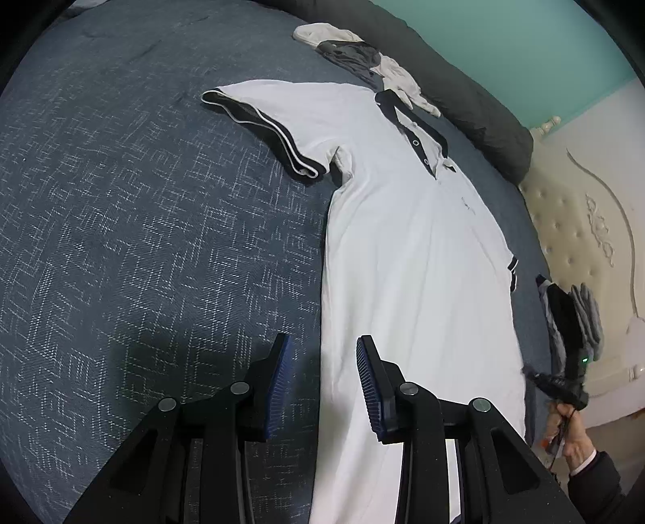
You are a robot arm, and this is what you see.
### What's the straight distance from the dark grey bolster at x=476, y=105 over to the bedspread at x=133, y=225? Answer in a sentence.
The dark grey bolster at x=476, y=105 and the bedspread at x=133, y=225 are 1.171 metres apart.

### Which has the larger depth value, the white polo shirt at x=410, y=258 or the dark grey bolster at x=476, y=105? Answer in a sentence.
Given the white polo shirt at x=410, y=258 and the dark grey bolster at x=476, y=105, the farther one from the lens is the dark grey bolster.

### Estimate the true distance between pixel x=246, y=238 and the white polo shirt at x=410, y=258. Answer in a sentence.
The white polo shirt at x=410, y=258 lies at a distance from pixel x=246, y=238 of about 0.171 metres.

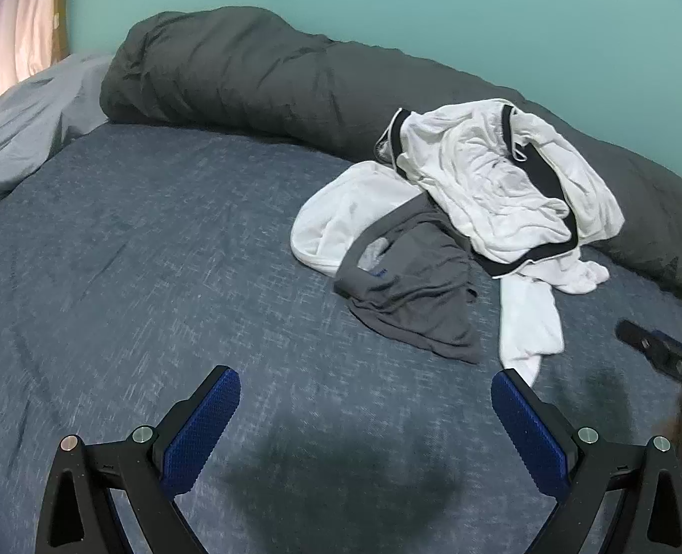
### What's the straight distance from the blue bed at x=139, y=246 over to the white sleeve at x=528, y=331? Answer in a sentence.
The blue bed at x=139, y=246 and the white sleeve at x=528, y=331 are 0.476 metres apart.

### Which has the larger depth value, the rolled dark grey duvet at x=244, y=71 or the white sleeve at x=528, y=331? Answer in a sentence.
Given the rolled dark grey duvet at x=244, y=71 and the white sleeve at x=528, y=331, the farther one from the lens is the rolled dark grey duvet.

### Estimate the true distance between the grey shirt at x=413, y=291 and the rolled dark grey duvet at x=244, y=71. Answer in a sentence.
The rolled dark grey duvet at x=244, y=71 lies at a distance from the grey shirt at x=413, y=291 of about 0.450 metres.

